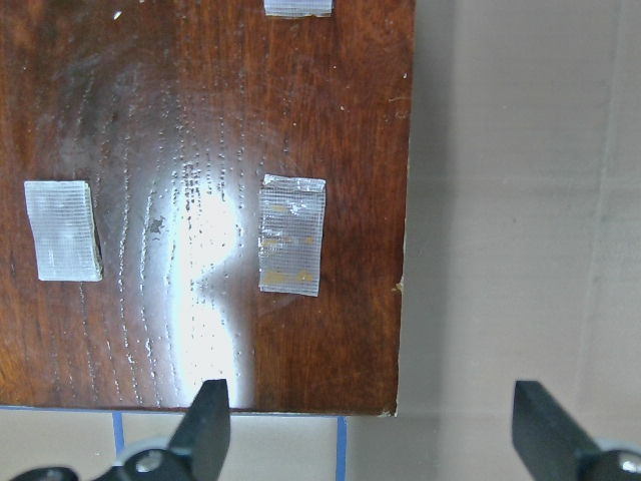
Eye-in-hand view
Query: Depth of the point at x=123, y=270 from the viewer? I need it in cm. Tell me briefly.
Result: Roughly 24.1cm from the viewpoint.
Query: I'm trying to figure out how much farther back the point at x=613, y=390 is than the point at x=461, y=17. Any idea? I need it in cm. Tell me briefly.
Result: Roughly 6.2cm farther from the camera.
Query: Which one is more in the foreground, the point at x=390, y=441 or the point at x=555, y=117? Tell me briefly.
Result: The closer one is the point at x=555, y=117.
